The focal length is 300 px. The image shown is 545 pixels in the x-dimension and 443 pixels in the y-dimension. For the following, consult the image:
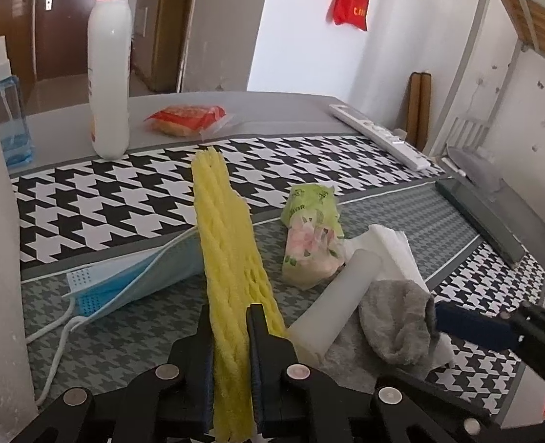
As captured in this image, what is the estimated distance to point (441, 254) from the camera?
0.26 m

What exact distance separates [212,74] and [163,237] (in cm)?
155.8

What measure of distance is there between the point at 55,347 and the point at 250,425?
4.08 inches

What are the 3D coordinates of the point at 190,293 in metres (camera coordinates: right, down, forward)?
(-0.046, 0.041, 0.161)

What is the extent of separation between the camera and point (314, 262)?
6.89 inches

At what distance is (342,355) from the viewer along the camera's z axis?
0.14 m

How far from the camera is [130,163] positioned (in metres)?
0.24

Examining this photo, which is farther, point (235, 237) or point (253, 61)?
point (253, 61)

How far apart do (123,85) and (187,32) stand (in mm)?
1849

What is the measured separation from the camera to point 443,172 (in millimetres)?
438

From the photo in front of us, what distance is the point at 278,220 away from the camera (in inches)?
9.07

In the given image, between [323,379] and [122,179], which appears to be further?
[122,179]

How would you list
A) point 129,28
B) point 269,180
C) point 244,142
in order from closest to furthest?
point 129,28 < point 269,180 < point 244,142

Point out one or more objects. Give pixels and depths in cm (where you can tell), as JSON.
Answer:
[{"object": "bench", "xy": [112, 199], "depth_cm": 20.2}, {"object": "yellow foam net", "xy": [229, 258]}]

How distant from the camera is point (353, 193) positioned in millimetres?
293

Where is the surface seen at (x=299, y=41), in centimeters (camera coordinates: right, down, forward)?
(15.3, -84.6, 123.3)

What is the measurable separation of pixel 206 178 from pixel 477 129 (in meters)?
2.06

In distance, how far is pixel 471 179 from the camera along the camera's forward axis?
127.7 centimetres
